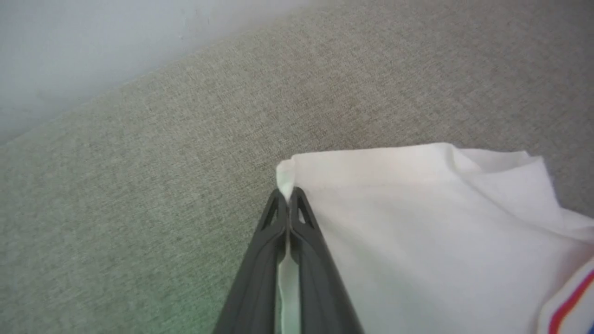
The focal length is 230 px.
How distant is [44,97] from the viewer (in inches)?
8.73

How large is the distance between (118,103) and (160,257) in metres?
0.094

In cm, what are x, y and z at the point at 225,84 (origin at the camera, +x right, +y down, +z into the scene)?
(-4.1, -5.4, 13.1)

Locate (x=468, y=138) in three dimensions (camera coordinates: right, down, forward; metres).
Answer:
(0.092, -0.020, 0.119)

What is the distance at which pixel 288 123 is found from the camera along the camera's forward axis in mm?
120

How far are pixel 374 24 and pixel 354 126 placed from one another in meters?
0.083

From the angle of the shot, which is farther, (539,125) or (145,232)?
(539,125)

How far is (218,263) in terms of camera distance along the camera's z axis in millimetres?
96

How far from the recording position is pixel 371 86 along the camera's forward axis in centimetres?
12.9

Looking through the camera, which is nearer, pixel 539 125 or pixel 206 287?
pixel 206 287

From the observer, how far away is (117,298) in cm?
9.0

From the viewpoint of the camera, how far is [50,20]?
0.174m

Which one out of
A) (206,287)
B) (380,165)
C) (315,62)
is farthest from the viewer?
(315,62)

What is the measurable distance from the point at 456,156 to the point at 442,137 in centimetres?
1.2

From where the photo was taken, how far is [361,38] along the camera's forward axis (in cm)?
14.3

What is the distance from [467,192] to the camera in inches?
4.47

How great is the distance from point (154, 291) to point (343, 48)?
162mm

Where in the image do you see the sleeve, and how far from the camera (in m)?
(417,223), 0.110 m
